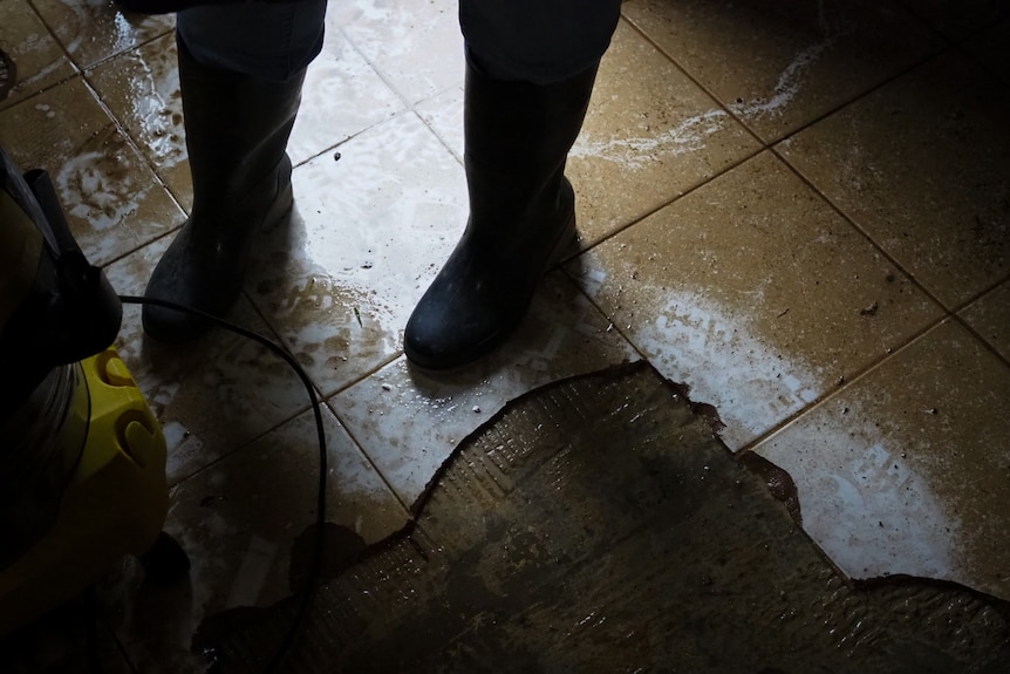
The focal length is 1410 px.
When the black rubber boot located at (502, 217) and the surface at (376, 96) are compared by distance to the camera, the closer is the black rubber boot located at (502, 217).
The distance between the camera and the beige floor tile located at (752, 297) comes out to 1.6 metres.
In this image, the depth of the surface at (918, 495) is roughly 1.5 metres.
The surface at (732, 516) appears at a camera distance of 1.4 metres.
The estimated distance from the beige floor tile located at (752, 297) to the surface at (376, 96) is 0.5 metres.
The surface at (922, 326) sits 1.6 metres from the camera.
